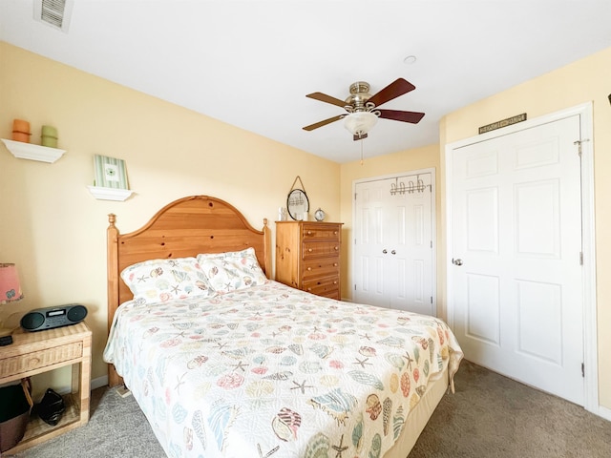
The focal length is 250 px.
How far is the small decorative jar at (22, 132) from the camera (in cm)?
164.3
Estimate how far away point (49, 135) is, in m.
1.743
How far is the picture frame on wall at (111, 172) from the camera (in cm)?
201.2
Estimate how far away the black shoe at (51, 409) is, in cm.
160.2
